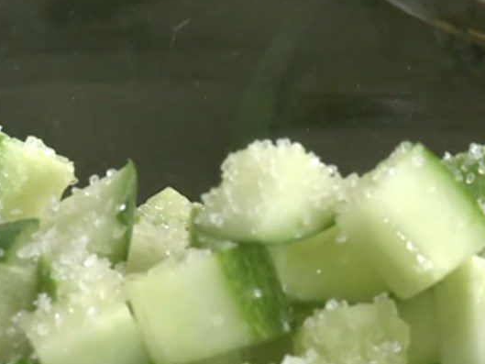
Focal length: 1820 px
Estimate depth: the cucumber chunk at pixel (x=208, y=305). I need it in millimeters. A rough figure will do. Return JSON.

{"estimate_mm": 243}

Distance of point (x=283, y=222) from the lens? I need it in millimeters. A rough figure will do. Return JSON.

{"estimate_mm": 257}

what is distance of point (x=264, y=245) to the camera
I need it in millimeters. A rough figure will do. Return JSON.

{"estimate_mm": 255}

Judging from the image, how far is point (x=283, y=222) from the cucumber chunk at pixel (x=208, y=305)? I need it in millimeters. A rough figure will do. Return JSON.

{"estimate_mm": 21}

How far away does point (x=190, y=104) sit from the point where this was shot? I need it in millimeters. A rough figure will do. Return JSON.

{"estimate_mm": 353}

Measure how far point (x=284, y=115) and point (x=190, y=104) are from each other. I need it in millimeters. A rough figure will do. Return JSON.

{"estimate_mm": 18}

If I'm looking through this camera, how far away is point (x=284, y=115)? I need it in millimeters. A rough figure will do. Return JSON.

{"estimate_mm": 353}

